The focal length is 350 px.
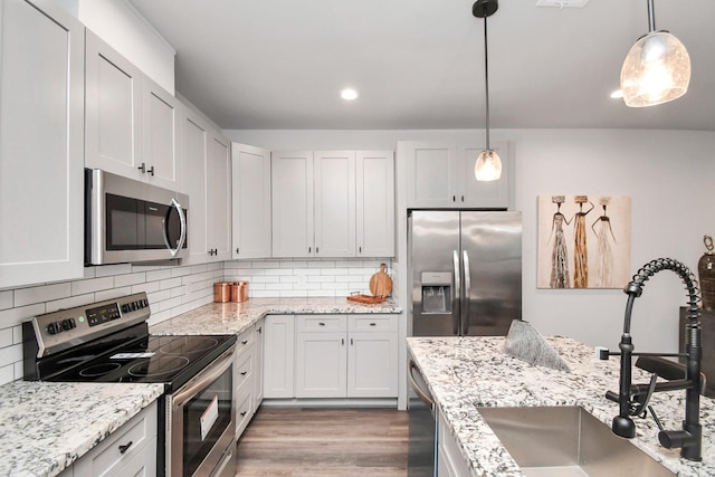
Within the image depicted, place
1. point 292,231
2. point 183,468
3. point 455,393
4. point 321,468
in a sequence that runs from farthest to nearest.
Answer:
point 292,231 → point 321,468 → point 183,468 → point 455,393

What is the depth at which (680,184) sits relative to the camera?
359 cm

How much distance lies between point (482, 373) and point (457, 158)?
221 centimetres

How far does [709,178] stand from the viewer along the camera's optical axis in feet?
11.8

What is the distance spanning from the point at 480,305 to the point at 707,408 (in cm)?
174

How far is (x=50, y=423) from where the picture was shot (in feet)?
3.51

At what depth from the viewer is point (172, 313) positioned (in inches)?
104

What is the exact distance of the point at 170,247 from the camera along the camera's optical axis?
1.83m

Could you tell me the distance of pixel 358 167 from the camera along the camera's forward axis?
3387 millimetres

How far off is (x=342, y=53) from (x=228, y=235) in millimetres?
1737

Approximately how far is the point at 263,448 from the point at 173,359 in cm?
124

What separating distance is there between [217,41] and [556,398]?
2373mm

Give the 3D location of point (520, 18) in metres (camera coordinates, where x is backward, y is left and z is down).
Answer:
(-1.81, -0.84, -1.14)

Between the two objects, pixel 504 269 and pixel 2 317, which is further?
pixel 504 269

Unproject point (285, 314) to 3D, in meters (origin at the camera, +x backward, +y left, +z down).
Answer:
(-3.09, 0.63, 0.67)

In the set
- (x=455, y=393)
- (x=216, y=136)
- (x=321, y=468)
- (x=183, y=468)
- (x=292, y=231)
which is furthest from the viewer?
(x=292, y=231)

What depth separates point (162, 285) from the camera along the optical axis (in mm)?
2520

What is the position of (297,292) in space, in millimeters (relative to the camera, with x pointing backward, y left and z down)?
(-3646, 622, 558)

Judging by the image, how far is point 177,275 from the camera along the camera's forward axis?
272cm

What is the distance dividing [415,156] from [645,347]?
303 centimetres

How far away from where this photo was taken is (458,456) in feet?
3.56

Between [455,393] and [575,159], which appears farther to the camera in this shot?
[575,159]

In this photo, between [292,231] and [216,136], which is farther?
[292,231]
